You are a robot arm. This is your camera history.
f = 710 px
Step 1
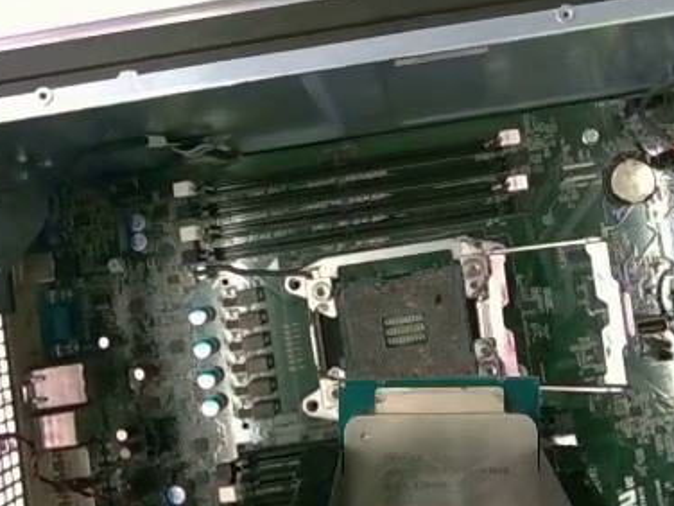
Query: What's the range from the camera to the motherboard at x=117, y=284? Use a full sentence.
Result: Seen from the camera, the motherboard at x=117, y=284 lies at a depth of 0.34 m.
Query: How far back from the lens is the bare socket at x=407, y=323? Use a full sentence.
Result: In camera coordinates, the bare socket at x=407, y=323 has a depth of 0.32 m.
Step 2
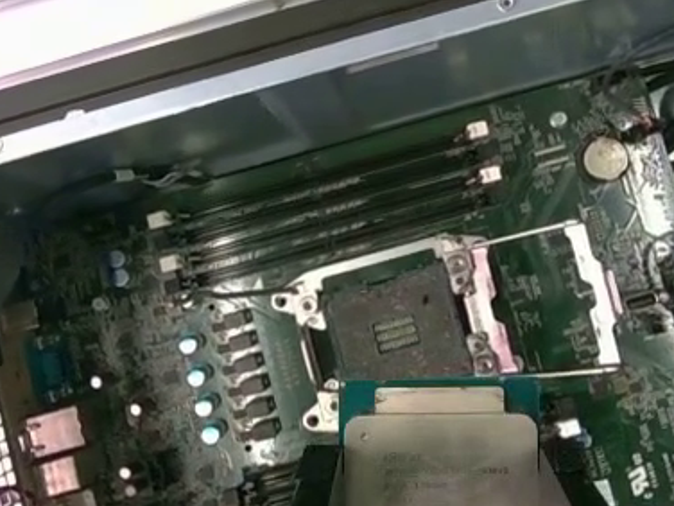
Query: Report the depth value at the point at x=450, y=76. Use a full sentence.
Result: In this image, the depth of the point at x=450, y=76 is roughly 0.26 m.
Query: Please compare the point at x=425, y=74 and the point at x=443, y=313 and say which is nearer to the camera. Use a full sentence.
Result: Weighing the point at x=425, y=74 against the point at x=443, y=313 for camera distance, the nearer is the point at x=425, y=74.
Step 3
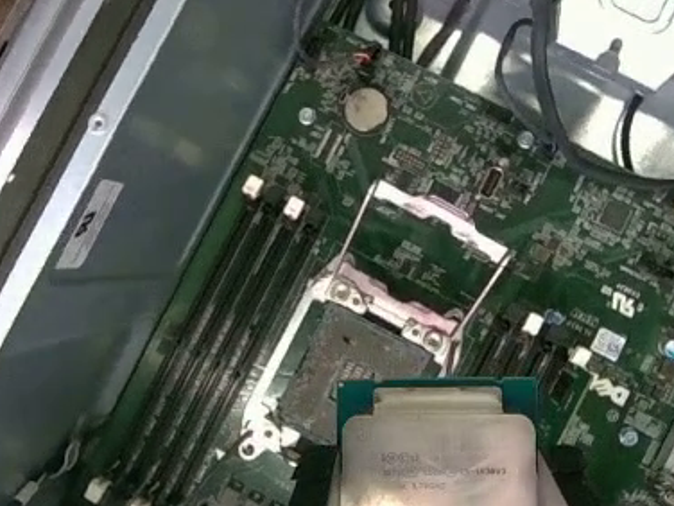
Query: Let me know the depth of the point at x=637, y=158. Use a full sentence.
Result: The range from the camera to the point at x=637, y=158 is 0.32 m.
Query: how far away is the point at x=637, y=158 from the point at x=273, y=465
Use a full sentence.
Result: Measured point to point, the point at x=273, y=465 and the point at x=637, y=158 are 0.22 m apart.
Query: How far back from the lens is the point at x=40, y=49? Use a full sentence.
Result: As far as I can tell, the point at x=40, y=49 is 0.37 m from the camera.
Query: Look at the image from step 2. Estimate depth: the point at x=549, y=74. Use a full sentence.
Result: Seen from the camera, the point at x=549, y=74 lies at a depth of 0.31 m.
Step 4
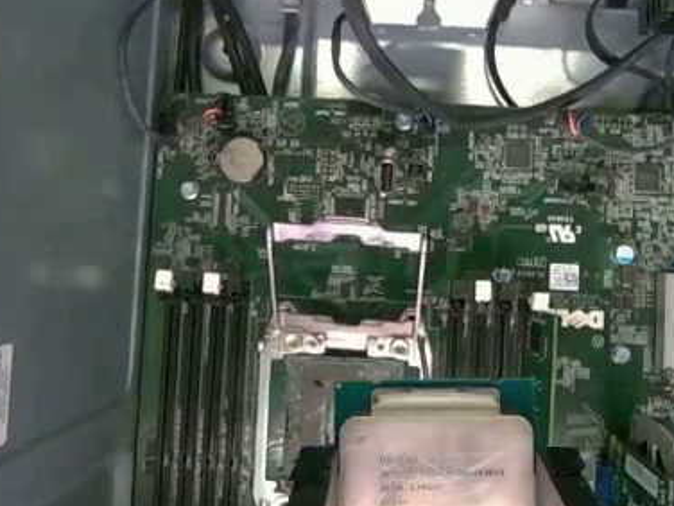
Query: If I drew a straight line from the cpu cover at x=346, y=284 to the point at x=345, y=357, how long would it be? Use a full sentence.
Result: distance from the cpu cover at x=346, y=284 to the point at x=345, y=357 is roughly 0.03 m
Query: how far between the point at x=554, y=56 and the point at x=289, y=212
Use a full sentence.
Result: As the crow flies, the point at x=554, y=56 to the point at x=289, y=212 is 0.14 m.
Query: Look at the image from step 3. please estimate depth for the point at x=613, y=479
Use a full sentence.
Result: The distance from the camera to the point at x=613, y=479 is 0.31 m.
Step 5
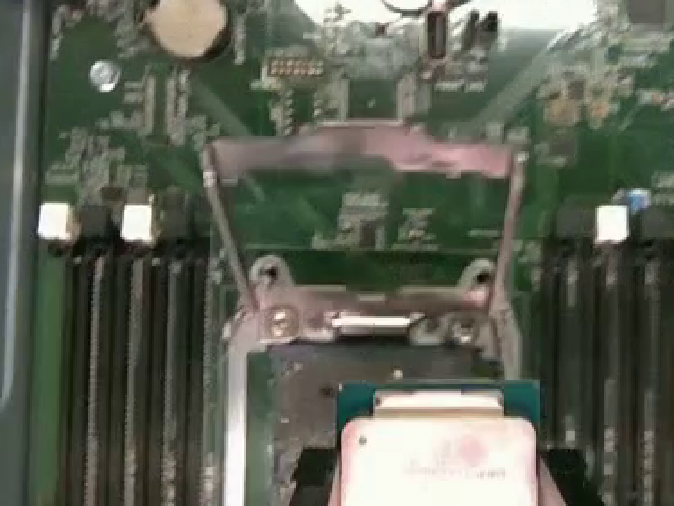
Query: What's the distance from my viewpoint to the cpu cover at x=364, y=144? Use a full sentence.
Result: In this image, the depth of the cpu cover at x=364, y=144 is roughly 0.19 m.
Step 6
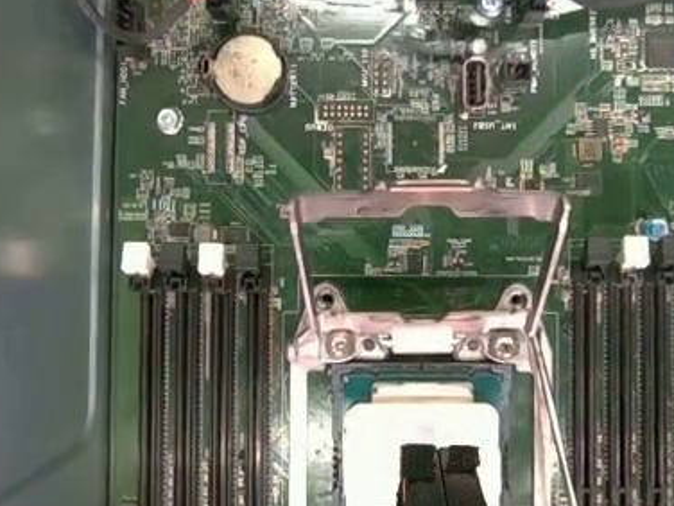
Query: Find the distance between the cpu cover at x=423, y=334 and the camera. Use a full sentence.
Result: The range from the camera to the cpu cover at x=423, y=334 is 0.20 m.
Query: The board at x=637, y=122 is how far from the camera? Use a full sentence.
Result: From the viewpoint of this photo, the board at x=637, y=122 is 0.20 m away.
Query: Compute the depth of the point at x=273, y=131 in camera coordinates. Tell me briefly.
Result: The depth of the point at x=273, y=131 is 0.21 m.
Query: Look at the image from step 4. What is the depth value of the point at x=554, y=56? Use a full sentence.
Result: The camera is separated from the point at x=554, y=56 by 0.32 m.
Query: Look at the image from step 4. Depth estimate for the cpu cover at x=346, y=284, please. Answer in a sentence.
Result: The distance between the camera and the cpu cover at x=346, y=284 comes out to 0.32 m.
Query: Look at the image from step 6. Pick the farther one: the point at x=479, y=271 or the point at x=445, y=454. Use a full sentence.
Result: Seen from the camera, of the point at x=479, y=271 and the point at x=445, y=454 the further one is the point at x=479, y=271.
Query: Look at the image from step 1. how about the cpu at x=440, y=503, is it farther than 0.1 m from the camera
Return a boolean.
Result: True
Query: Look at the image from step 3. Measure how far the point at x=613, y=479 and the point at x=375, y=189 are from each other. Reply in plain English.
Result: Straight-line distance, the point at x=613, y=479 to the point at x=375, y=189: 0.17 m.
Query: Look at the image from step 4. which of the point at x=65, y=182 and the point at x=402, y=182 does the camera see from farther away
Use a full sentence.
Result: Depth comparison of the point at x=65, y=182 and the point at x=402, y=182: the farther is the point at x=402, y=182.
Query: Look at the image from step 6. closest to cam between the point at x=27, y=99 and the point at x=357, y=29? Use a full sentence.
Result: Comparing the point at x=27, y=99 and the point at x=357, y=29, the smaller distance from the camera belongs to the point at x=27, y=99.
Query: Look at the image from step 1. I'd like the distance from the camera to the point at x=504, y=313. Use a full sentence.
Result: From where the picture was taken, the point at x=504, y=313 is about 0.32 m away.
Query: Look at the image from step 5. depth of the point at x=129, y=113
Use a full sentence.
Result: The point at x=129, y=113 lies at roughly 0.19 m from the camera.
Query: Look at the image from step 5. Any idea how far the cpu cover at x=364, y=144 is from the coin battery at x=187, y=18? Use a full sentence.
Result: A string stretched from the cpu cover at x=364, y=144 to the coin battery at x=187, y=18 would measure 0.06 m.
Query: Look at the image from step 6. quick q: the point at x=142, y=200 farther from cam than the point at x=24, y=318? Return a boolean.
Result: True
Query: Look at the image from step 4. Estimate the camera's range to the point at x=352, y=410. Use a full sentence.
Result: Measured from the camera, the point at x=352, y=410 is 0.16 m away.
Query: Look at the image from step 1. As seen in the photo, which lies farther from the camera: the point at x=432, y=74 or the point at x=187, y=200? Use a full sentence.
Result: Of the point at x=432, y=74 and the point at x=187, y=200, the one sitting further away is the point at x=187, y=200.
